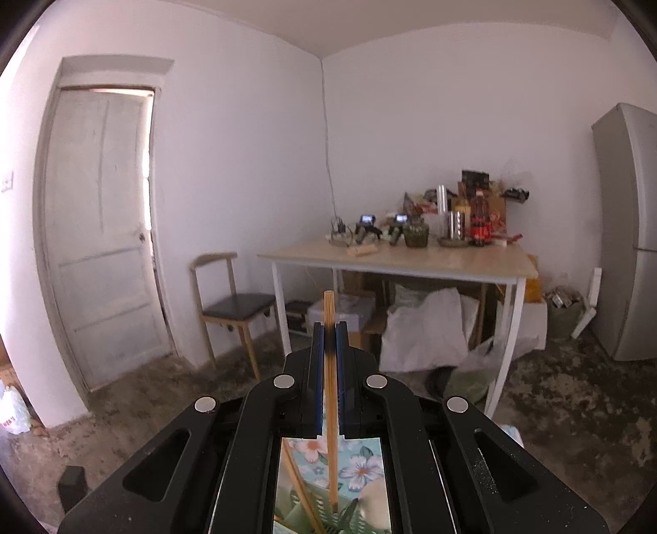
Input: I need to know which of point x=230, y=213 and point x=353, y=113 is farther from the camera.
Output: point x=353, y=113
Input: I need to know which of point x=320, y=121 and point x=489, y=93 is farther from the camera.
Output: point x=320, y=121
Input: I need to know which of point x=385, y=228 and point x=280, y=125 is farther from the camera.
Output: point x=280, y=125
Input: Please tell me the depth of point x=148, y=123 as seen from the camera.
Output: around 126 cm
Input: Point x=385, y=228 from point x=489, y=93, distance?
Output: around 154 cm
